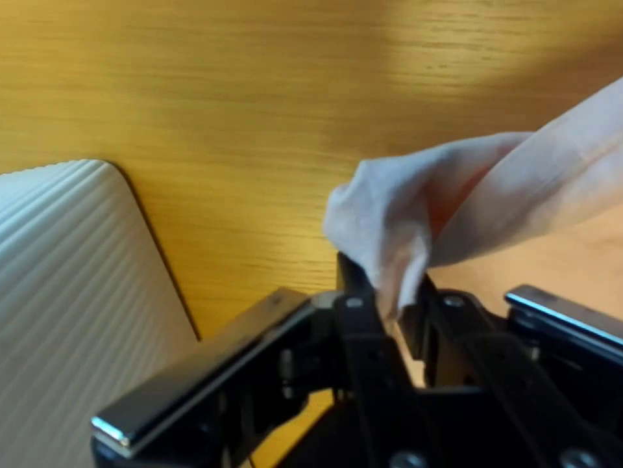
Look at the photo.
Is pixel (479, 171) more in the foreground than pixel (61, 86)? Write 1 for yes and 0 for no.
1
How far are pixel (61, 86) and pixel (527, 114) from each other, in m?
0.210
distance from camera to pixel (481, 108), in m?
0.205
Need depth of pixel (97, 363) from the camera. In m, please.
0.191
